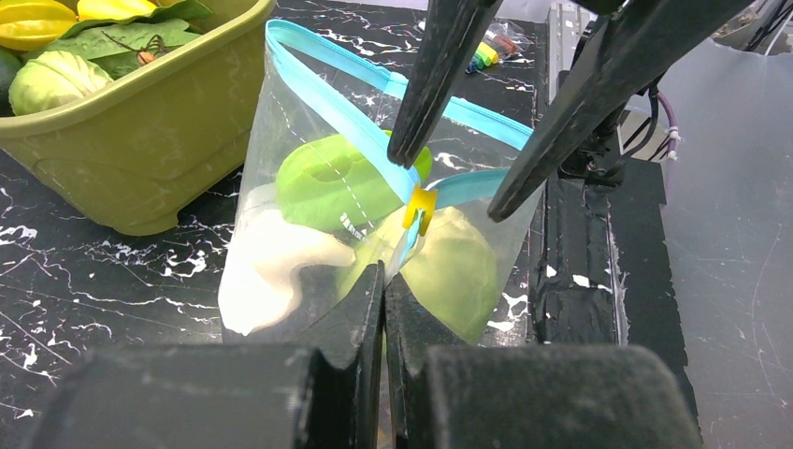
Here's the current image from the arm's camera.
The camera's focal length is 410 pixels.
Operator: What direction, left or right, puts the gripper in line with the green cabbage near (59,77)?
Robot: Going by the photo, left.
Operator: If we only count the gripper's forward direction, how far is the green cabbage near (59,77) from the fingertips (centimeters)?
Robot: The green cabbage near (59,77) is 29.0 cm ahead.
